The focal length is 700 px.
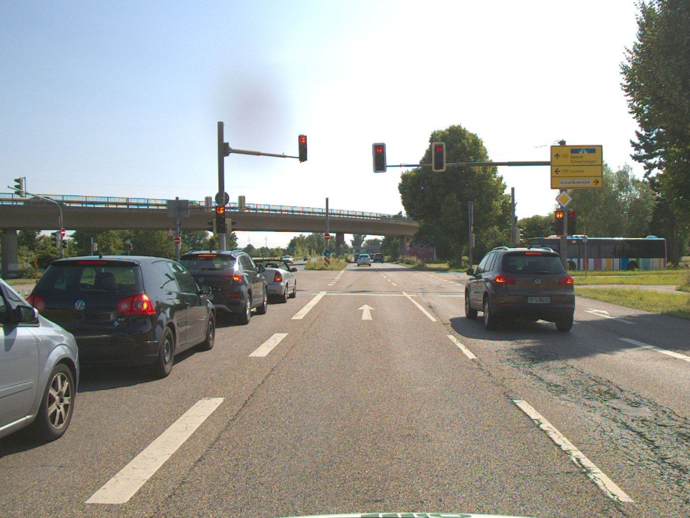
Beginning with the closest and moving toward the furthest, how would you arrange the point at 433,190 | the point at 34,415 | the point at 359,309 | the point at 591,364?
the point at 34,415 < the point at 591,364 < the point at 359,309 < the point at 433,190

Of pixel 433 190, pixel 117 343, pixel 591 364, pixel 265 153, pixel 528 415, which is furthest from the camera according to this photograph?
pixel 433 190

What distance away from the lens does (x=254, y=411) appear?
22.4ft

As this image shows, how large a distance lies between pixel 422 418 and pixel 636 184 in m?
67.3

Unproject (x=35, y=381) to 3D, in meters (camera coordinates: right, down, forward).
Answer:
(-2.38, 0.90, 5.50)

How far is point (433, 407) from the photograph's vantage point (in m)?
6.97

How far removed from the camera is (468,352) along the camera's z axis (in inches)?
428

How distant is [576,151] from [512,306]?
2195 centimetres

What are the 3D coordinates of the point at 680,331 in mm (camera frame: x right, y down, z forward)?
(7005, 1441, 14237)

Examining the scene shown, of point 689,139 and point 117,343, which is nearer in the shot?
point 117,343

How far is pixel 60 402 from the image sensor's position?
5957mm

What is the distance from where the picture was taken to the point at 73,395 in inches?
241

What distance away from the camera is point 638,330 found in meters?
14.5

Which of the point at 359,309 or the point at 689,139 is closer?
the point at 359,309

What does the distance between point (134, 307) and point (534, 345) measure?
6726 mm

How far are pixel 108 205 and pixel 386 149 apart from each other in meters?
51.8

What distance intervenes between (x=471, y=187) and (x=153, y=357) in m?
66.7

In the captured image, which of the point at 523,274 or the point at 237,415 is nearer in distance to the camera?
the point at 237,415

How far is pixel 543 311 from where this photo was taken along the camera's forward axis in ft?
44.1

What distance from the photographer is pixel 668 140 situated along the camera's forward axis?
20.8 meters

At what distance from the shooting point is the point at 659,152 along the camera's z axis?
2017cm

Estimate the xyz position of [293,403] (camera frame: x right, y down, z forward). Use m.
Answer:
(-0.53, 1.42, 7.22)

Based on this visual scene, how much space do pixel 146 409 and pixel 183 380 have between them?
1.59 m
